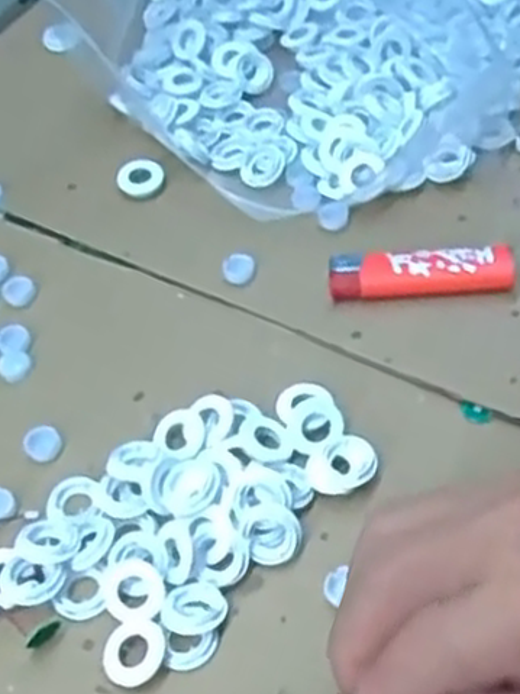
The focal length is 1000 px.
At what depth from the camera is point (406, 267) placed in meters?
0.44

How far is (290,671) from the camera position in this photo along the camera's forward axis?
33.9 cm

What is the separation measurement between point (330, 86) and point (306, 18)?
6.6 centimetres

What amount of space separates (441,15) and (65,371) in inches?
11.24

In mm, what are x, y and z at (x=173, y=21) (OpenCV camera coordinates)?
(-49, -188, 590)

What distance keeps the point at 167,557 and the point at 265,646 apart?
49 mm

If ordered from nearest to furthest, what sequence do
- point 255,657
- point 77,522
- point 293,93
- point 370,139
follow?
point 255,657, point 77,522, point 370,139, point 293,93

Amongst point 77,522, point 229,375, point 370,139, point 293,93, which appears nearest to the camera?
point 77,522

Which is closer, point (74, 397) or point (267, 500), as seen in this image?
point (267, 500)

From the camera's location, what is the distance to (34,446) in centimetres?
40.8

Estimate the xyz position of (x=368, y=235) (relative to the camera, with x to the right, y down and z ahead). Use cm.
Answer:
(5.1, -5.2, 46.8)

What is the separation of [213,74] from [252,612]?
0.31 metres

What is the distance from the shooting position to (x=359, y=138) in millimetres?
484

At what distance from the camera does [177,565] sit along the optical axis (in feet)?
1.18

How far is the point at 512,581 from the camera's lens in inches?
10.40

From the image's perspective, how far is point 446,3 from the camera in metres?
0.55

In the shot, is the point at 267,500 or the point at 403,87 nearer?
the point at 267,500

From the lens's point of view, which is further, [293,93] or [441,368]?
[293,93]

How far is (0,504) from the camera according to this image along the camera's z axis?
39.1cm

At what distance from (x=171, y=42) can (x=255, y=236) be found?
16.2 centimetres

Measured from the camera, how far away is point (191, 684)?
1.113ft

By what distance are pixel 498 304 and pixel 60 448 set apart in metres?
0.20

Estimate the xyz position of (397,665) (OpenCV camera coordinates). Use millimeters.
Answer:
(39, 91, 278)
